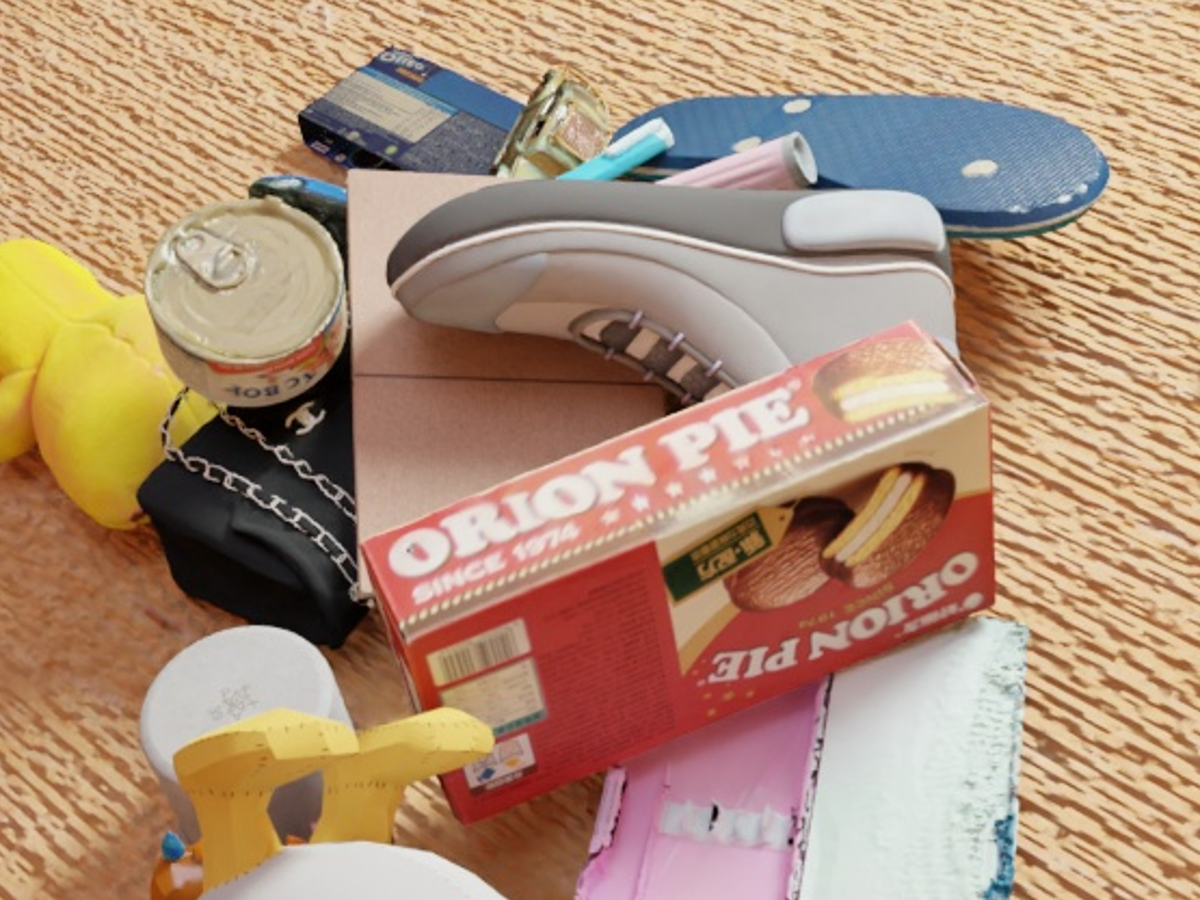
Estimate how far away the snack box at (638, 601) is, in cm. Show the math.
Edges: (406, 681), (989, 441)
Physical span across the line of sight ≈ 24.2 cm
Span in pixels = √((989 − 406)² + (681 − 441)²) = 630 px
Focal length ≈ 1980 px
Depth = focal length × physical span / span in pixels = 1980 × 24.2 / 630 = 76.1 cm
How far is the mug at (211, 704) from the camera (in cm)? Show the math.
Edges: (279, 629), (279, 835)
Physical span across the line of sight ≈ 8.5 cm
Span in pixels = 835 − 629 = 206 px
Depth = focal length × physical span / span in pixels = 1980 × 8.5 / 206 = 81.7 cm
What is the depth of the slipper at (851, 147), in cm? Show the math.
Edges: (642, 169), (1108, 169)
Physical span across the line of sight ≈ 23.7 cm
Span in pixels = 1108 − 642 = 466 px
Depth = focal length × physical span / span in pixels = 1980 × 23.7 / 466 = 100.7 cm
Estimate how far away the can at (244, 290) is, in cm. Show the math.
Edges: (249, 198), (247, 407)
Physical span across the line of sight ≈ 9.2 cm
Span in pixels = √((249 − 247)² + (407 − 198)²) = 209 px
Depth = focal length × physical span / span in pixels = 1980 × 9.2 / 209 = 87.2 cm
